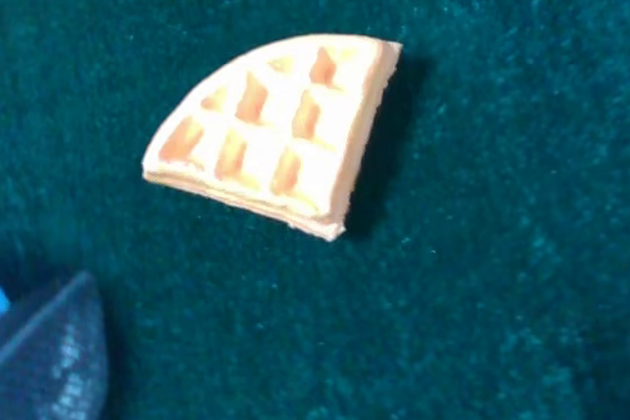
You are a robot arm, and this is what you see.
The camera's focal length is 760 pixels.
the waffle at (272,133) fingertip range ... 18.6 centimeters
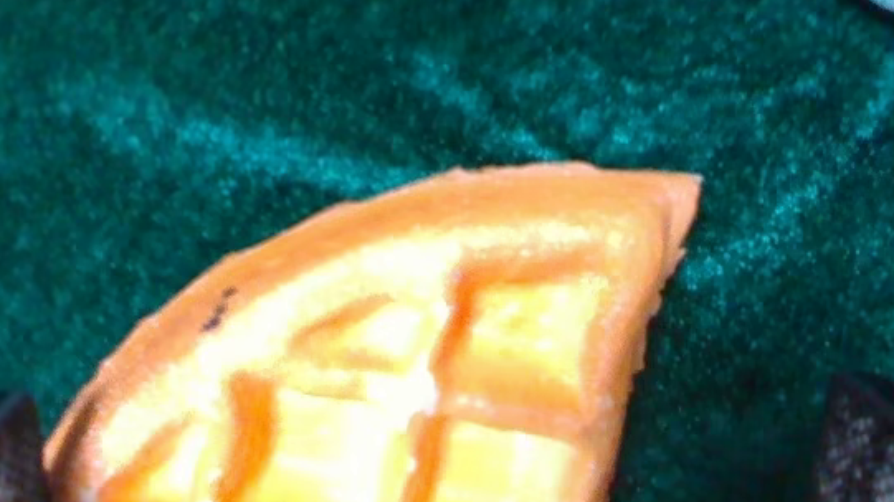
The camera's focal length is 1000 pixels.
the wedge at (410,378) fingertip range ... 0.9 centimeters
